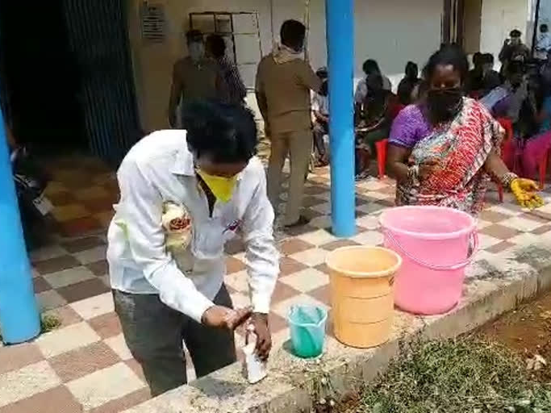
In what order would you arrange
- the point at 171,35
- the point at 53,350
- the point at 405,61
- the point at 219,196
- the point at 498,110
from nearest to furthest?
the point at 219,196, the point at 53,350, the point at 498,110, the point at 171,35, the point at 405,61

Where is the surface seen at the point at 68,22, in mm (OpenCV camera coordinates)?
(-2464, -2191, 7339)

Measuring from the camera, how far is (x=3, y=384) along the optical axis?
3056 mm

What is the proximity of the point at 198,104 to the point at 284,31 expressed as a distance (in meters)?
3.13

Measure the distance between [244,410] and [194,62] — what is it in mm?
4772

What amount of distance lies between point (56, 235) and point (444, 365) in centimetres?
400

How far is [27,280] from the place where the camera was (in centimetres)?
334

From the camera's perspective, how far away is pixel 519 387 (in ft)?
6.78

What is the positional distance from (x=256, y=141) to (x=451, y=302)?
120 cm

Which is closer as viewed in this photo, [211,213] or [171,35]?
[211,213]

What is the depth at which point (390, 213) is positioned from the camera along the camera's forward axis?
2567 millimetres

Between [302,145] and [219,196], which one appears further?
[302,145]

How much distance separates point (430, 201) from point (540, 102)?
4.08 meters

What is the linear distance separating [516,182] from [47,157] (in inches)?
273

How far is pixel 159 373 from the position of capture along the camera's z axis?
223 cm

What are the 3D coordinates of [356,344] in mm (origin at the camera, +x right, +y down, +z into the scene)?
(300, 506, 2257)

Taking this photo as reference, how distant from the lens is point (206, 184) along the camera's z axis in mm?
1829

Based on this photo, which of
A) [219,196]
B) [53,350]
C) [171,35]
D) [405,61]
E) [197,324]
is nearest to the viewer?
[219,196]

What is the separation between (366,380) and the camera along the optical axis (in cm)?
224

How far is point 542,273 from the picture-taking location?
2926 mm

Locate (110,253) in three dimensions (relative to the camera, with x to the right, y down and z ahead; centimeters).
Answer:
(-54, 16, 203)

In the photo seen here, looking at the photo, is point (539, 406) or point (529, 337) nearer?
point (539, 406)

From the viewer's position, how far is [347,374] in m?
2.18
